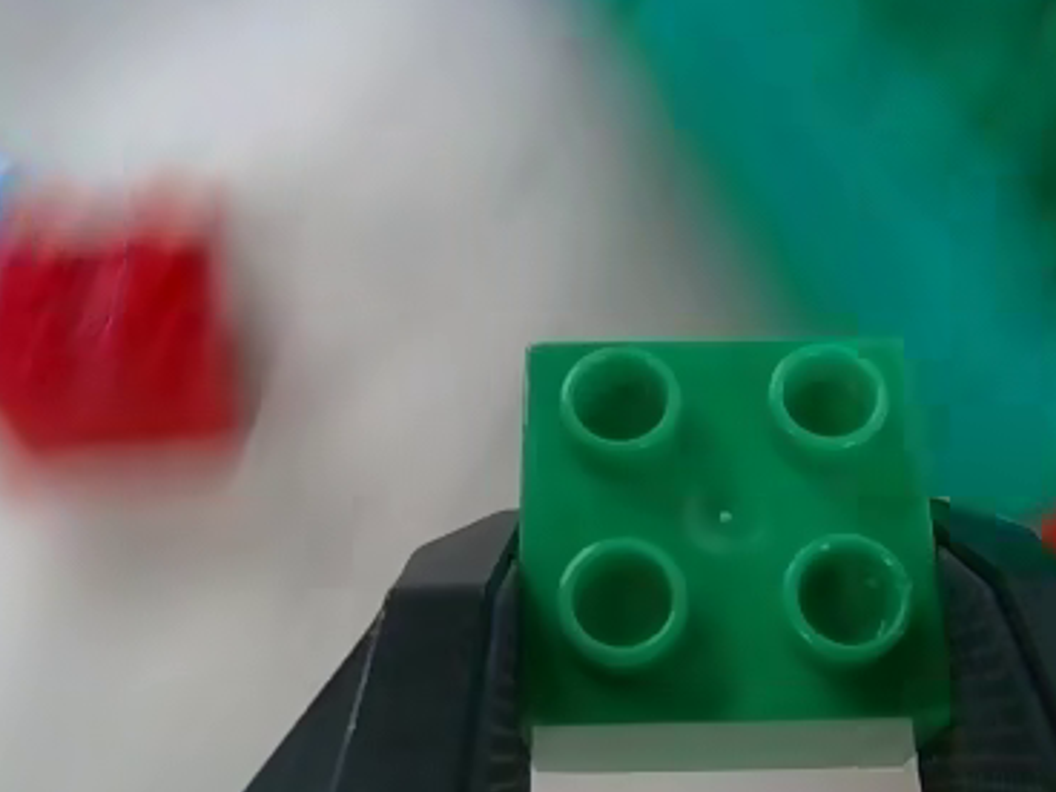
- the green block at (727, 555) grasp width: 1.3 inches.
